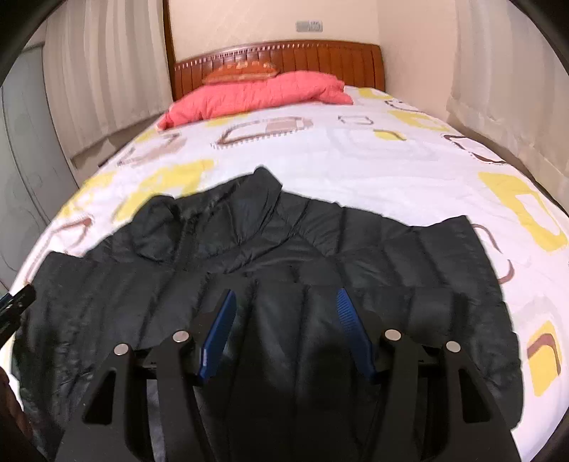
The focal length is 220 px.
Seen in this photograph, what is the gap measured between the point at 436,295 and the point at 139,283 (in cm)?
25.8

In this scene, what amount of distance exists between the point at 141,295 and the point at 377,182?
0.331 metres

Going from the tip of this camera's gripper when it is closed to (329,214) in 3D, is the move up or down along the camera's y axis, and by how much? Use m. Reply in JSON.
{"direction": "up", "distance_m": 0.061}

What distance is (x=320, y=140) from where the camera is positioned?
0.434 meters

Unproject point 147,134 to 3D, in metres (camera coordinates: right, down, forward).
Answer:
(-0.677, -0.507, 0.800)

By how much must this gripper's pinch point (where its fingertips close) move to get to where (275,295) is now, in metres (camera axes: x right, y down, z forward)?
(-0.010, 0.005, 0.030)

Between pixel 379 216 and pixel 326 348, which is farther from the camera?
pixel 379 216

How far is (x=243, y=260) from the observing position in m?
0.188

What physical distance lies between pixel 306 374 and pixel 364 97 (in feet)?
3.832

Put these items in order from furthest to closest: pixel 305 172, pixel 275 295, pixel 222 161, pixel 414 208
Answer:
pixel 222 161
pixel 305 172
pixel 414 208
pixel 275 295

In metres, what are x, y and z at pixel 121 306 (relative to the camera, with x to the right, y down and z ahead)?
(-0.157, 0.063, 0.155)

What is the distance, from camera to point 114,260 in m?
0.195

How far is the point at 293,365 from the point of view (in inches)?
4.81

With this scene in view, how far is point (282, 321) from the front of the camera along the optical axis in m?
0.144

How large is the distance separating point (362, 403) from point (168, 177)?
46.8 cm

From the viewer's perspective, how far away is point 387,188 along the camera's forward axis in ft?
0.937

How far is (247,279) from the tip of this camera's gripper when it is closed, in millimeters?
54

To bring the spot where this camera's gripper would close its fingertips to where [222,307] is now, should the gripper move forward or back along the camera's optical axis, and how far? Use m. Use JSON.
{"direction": "back", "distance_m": 0.032}

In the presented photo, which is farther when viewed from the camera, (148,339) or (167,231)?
(167,231)

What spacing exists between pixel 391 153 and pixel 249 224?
33.6 centimetres

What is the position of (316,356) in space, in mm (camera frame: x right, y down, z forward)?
(18, 75, 124)

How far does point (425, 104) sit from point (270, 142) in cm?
84.3

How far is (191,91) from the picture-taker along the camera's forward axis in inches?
40.24

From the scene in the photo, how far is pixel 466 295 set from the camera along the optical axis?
0.122 meters

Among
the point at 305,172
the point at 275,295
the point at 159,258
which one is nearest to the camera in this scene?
the point at 275,295

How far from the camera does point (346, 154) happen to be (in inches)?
14.80

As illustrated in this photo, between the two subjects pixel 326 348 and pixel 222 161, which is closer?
pixel 326 348
